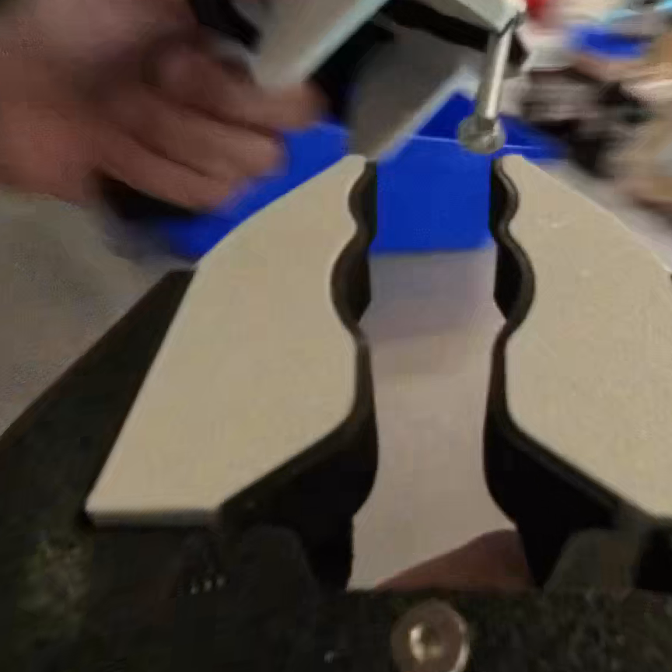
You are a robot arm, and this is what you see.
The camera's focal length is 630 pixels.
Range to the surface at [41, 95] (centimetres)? It's 22.0 centimetres away.
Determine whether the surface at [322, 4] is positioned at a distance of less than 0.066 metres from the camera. no
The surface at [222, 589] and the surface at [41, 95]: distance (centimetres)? roughly 20.6 centimetres
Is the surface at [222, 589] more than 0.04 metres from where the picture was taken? yes
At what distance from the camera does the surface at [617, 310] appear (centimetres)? It's 8.3 centimetres away.
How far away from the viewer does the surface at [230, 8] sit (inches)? Its depth is about 6.6 inches.
